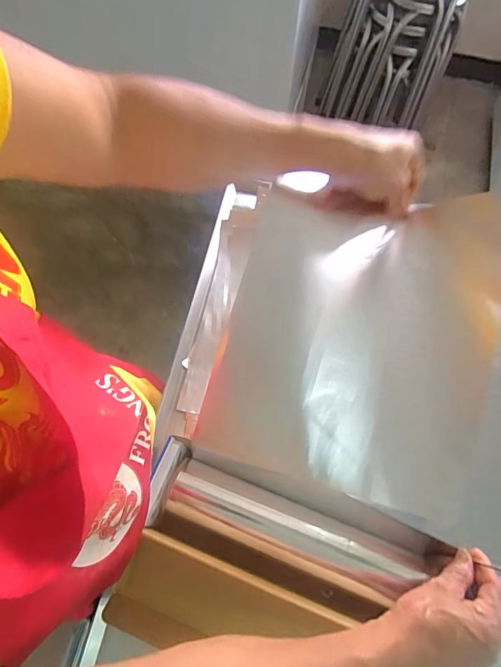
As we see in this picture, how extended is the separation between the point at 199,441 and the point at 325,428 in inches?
5.71

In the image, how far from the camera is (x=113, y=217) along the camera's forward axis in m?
1.565

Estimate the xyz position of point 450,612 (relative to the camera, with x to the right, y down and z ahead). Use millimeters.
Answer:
(175, 246, 317)

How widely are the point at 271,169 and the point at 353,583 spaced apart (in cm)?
44.9

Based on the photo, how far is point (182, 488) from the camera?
44.3 centimetres

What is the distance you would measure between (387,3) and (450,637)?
57.67 inches

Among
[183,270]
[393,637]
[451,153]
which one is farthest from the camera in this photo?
[451,153]

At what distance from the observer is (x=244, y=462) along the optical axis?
43.3 cm

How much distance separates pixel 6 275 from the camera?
246 millimetres

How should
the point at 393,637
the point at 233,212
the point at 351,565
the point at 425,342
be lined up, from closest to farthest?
the point at 393,637, the point at 351,565, the point at 425,342, the point at 233,212

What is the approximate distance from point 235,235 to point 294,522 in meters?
0.444

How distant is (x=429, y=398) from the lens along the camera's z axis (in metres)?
0.441

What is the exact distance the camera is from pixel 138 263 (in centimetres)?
153.9

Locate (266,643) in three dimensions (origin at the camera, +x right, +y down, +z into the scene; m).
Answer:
(0.013, 0.258, 0.293)

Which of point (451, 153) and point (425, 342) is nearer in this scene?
point (425, 342)

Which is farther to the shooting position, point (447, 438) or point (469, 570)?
point (447, 438)

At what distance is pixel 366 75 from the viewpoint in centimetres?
140.9

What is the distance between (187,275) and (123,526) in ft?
4.062

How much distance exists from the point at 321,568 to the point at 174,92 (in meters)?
0.488

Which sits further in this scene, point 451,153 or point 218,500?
point 451,153

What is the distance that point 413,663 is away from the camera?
11.60 inches

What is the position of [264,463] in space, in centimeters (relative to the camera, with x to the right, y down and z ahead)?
(1.5, 15.0, 42.7)

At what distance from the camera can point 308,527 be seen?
0.422m
